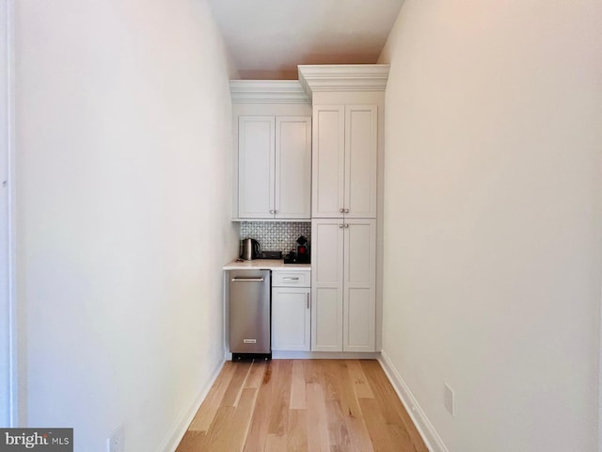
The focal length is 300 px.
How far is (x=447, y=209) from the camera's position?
1591 mm

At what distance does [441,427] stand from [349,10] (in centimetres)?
294

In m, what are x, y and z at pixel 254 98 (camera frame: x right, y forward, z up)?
(-0.49, 3.13, 1.33)

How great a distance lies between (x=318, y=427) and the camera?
1923 mm

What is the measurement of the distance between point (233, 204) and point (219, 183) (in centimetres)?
49

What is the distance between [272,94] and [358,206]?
147cm

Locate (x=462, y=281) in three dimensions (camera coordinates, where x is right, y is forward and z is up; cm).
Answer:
(77, 143, -26)

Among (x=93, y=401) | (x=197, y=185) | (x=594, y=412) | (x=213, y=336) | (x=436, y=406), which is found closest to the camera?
(x=594, y=412)

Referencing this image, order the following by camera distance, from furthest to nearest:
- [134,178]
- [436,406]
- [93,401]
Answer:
[436,406], [134,178], [93,401]

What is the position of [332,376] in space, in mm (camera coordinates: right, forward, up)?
(273, 2598, -1298)

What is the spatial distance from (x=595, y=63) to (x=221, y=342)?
2.92 meters

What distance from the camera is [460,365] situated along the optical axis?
143cm

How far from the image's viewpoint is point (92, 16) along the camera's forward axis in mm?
1041

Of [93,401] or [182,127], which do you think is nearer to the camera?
[93,401]

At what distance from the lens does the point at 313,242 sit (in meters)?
2.90

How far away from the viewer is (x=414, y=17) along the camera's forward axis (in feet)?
6.85

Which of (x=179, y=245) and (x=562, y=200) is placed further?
(x=179, y=245)

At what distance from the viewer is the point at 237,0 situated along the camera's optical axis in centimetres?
234

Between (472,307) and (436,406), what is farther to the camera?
(436,406)

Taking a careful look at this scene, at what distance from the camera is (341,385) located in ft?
8.00

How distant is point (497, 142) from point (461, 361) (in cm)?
99

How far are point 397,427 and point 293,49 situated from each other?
3.31 metres

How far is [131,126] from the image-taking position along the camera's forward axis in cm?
130
